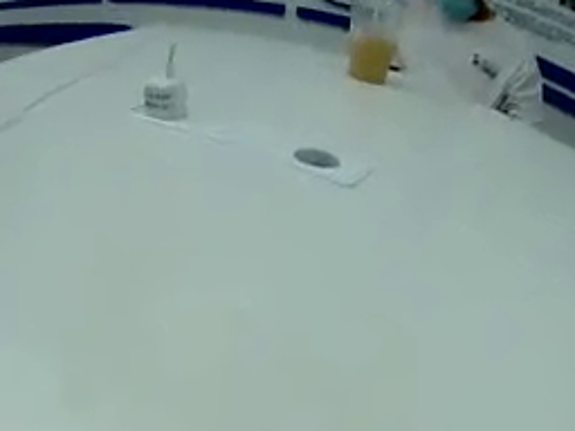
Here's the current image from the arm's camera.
Of the pair the point at (117,176) and the point at (133,272), the one farther out is the point at (117,176).
The point at (196,25) appears at a camera distance of 241 centimetres.
The distance between the camera and the point at (99,48) comes out to 84 centimetres.
In camera coordinates, the point at (124,66) has a depth of 70 centimetres.
Seen from the camera, the point at (12,106) lies at a depth of 51 centimetres.
